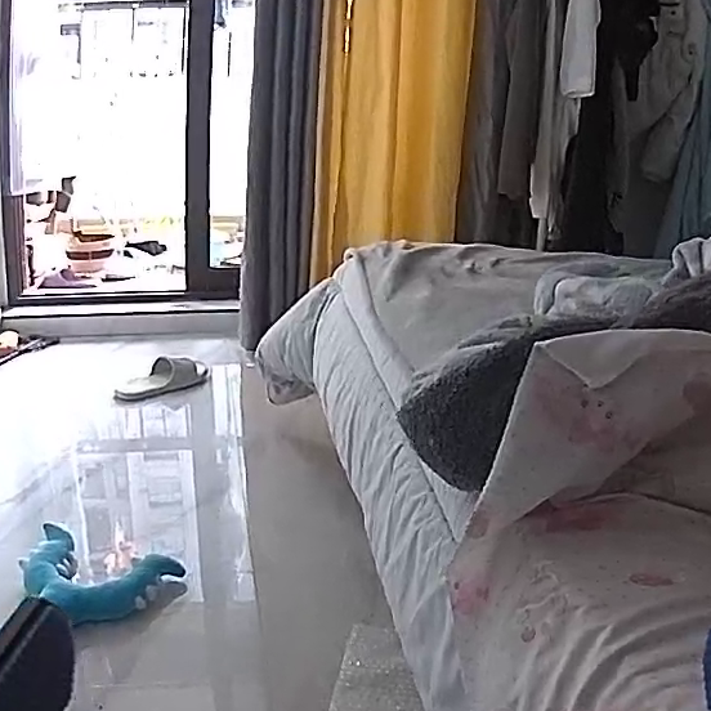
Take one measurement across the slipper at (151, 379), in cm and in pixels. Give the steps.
True span: about 23.1 cm
Edge pixels: (115, 390), (203, 364)
Span in pixels = sqrt((203 - 115)^2 + (390 - 364)^2) = 92 px
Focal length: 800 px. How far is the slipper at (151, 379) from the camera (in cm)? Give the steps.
Depth = focal length * true span / span in pixels = 800 * 23.1 / 92 = 200.9 cm
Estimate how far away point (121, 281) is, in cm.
262.1
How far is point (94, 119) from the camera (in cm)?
232.1
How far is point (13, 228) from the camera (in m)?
2.226
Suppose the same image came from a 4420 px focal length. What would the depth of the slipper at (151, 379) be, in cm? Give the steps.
Depth = focal length * true span / span in pixels = 4420 * 23.1 / 92 = 1109.8 cm
